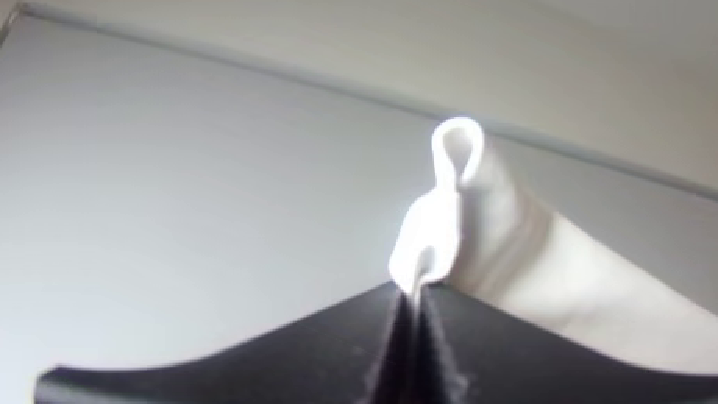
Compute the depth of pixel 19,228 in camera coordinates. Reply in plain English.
I'd say 80.7 centimeters.
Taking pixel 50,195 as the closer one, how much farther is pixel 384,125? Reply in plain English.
Roughly 18.5 centimeters.
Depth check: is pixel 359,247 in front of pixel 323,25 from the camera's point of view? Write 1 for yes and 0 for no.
1
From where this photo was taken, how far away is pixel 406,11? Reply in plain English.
Pixel 406,11 sits about 113.7 centimeters away.
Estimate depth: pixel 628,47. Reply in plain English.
Roughly 126.3 centimeters from the viewpoint.
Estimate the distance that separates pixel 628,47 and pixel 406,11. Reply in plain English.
They're about 62.5 centimeters apart.
